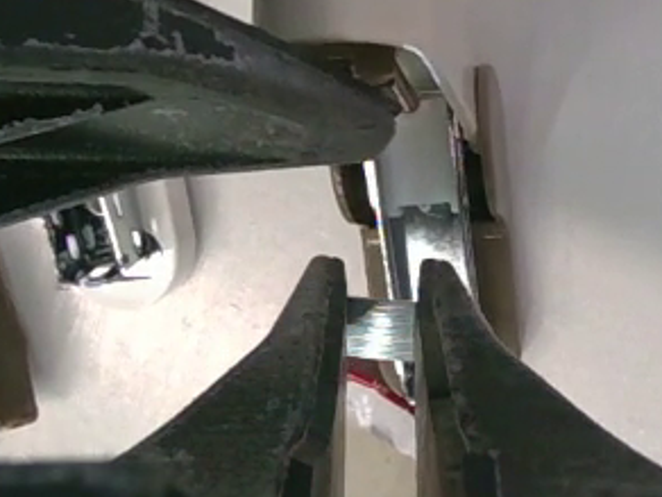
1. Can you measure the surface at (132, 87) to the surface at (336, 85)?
about 25 millimetres
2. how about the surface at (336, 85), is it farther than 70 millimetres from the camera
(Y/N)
Y
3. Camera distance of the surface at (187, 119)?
about 101 millimetres
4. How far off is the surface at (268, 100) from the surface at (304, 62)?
about 7 millimetres
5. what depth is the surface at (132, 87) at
about 89 millimetres
